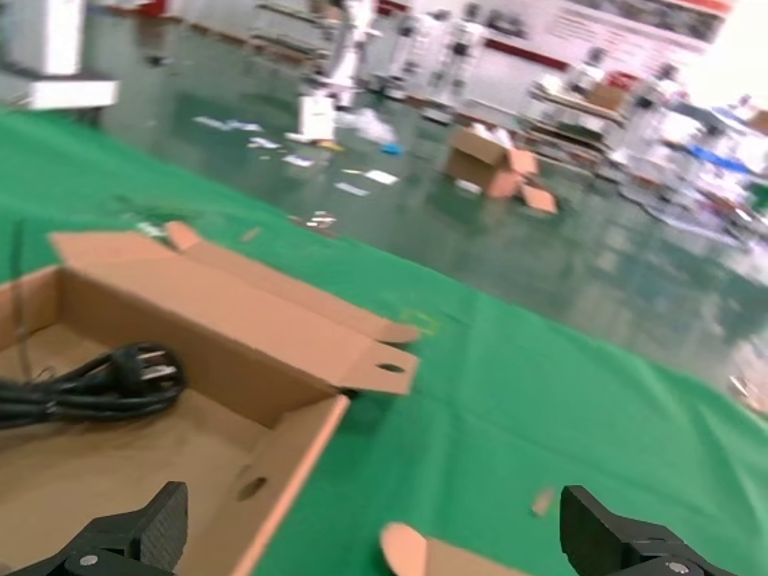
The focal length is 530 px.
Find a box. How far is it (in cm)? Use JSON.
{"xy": [481, 162], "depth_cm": 394.1}
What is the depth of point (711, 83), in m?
4.65
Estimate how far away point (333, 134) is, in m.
4.23
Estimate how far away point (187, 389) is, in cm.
39.4
